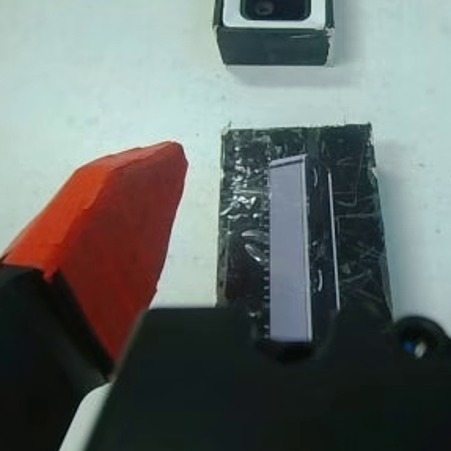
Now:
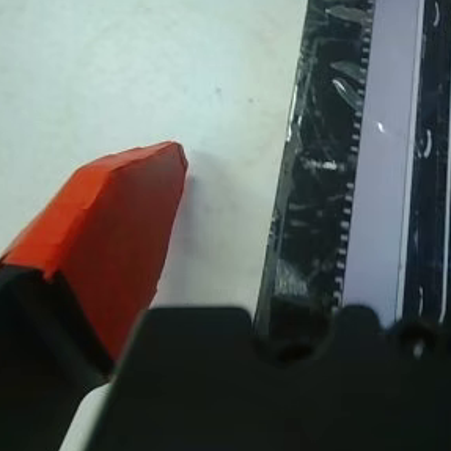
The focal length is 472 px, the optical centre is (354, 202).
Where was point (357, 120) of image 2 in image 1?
[266, 274]
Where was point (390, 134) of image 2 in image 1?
[291, 278]
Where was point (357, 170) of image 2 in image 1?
[271, 311]
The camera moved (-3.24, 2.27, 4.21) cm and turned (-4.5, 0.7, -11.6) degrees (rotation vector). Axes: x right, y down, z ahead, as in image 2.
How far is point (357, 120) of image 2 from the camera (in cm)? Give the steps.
In image 1: (266, 274)
Lens distortion: small
With the camera's turn undone = (266, 274) rotated by (4.5, -0.7, 11.6) degrees = (252, 217)
Parallax in x = 252 - 357 = -105 px
Pixels from centre = 252 - 354 = -102 px
Depth = (focal length * move right - pixels from centre * move ahead) / parallax = (472 * (-3.24) - (-102) * 4.21) / (-105) = (-1529.28 - (-429.42)) / (-105) = -1099.86 / (-105) = 10.5 cm
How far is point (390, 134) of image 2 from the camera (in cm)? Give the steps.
In image 1: (291, 278)
Lens distortion: small
With the camera's turn undone = (291, 278) rotated by (4.5, -0.7, 11.6) degrees = (276, 226)
Parallax in x = 276 - 390 = -114 px
Pixels from centre = 276 - 354 = -78 px
Depth = (focal length * move right - pixels from centre * move ahead) / parallax = (472 * (-3.24) - (-78) * 4.21) / (-114) = (-1529.28 - (-328.38)) / (-114) = -1200.9 / (-114) = 10.5 cm
